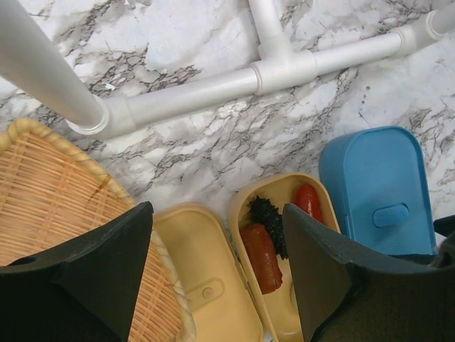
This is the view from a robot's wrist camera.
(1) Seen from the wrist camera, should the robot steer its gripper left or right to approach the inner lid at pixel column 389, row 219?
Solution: Right.
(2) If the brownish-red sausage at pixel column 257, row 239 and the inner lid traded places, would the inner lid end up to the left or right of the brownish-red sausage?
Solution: Left.
